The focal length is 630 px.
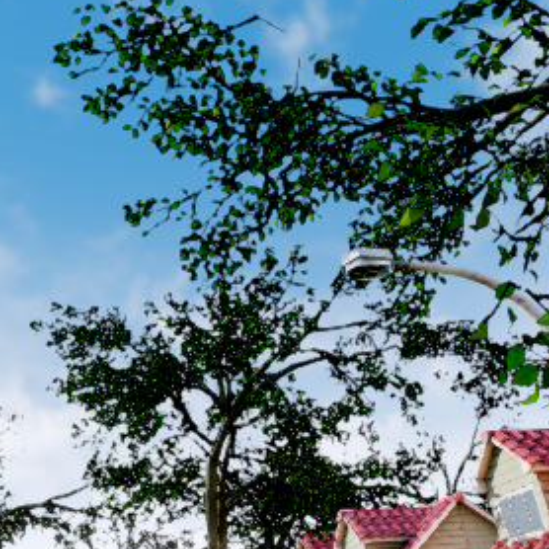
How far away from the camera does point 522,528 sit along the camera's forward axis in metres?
16.5

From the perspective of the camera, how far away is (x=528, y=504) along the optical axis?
1637 cm

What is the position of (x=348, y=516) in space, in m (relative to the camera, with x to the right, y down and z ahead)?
(2.75, 9.40, 25.22)

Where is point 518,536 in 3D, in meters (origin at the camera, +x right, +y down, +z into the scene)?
(6.07, 6.59, 16.65)

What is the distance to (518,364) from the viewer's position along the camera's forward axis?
12.3 feet

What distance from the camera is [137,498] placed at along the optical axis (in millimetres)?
42209

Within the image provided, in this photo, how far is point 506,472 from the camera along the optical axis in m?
17.1

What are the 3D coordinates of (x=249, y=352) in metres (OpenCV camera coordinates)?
(-1.37, 3.77, 31.12)

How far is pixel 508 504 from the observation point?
55.9 feet

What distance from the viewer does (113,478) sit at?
22944 millimetres

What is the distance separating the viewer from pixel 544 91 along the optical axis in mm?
8363

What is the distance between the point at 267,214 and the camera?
10206mm
